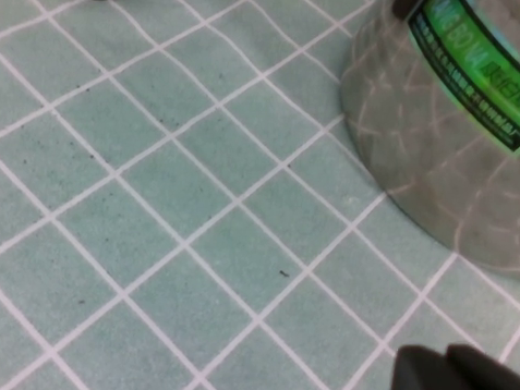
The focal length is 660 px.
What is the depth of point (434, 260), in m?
0.338
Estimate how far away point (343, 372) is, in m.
0.291
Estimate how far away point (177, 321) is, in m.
0.279
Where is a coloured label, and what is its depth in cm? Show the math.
Pixel: (473, 61)
Edge pixels: (445, 85), (501, 45)
Size in pixels = √((501 − 445)² + (85 − 45)²) = 69 px
Real size ≈ 3.0 cm
Distance from the camera = focal length × real size ÷ size in pixels = 660 × 3.0 ÷ 69 = 28.7 cm
